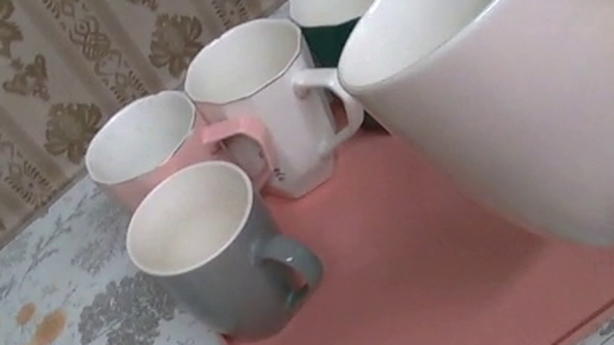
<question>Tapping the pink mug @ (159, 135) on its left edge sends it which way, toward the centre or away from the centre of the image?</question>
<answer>toward the centre</answer>
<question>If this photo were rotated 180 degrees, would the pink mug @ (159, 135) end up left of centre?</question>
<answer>no</answer>
